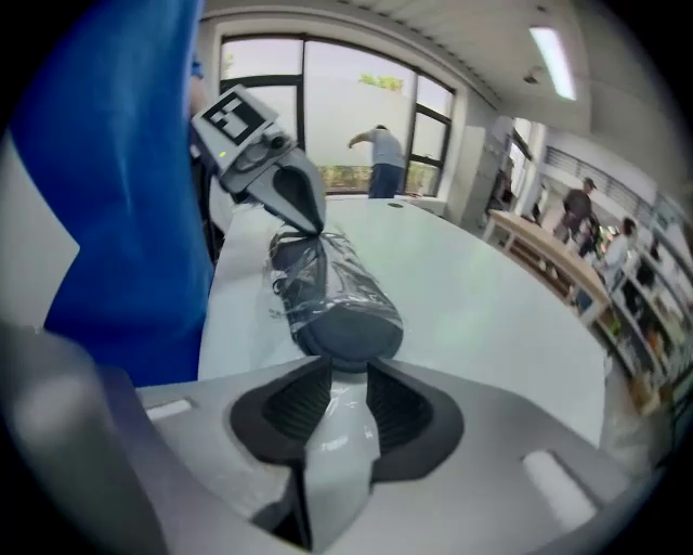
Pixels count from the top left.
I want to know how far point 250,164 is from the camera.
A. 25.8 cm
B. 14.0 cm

B.

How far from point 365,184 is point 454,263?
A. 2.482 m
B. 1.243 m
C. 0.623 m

A.

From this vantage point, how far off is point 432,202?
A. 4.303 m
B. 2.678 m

B.

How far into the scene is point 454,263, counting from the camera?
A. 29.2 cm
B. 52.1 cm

A.

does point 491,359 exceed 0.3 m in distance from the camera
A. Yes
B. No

B.

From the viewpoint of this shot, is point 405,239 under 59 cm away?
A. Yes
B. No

A.

